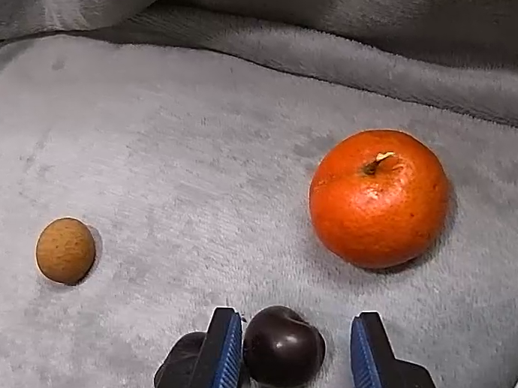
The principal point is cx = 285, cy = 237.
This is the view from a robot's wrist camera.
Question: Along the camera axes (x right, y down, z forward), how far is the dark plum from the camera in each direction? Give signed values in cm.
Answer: [-0.2, 4.2, 12.4]

